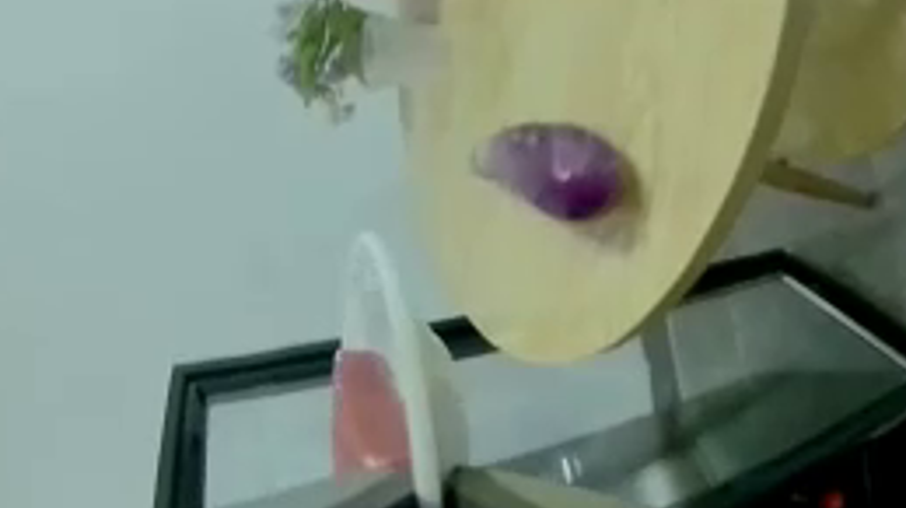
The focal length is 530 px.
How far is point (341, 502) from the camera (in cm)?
9.1
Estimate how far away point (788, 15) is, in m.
0.156
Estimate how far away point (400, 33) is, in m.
0.459
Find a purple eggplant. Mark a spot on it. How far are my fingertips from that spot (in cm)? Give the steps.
Where the fingertips would meet: at (420, 469), depth ≈ 10.7 cm
Purple eggplant: at (561, 169), depth ≈ 23.1 cm
Forward = object depth − fingertip depth = 23.1 − 10.7 = 12.4 cm
Right of the fingertips ≈ 5.5 cm
Down from the fingertips ≈ -7.6 cm
Straight-line distance = √(forward² + right² + down²) = √(12.4² + 5.5² + (-7.6)²) = 15.5 cm
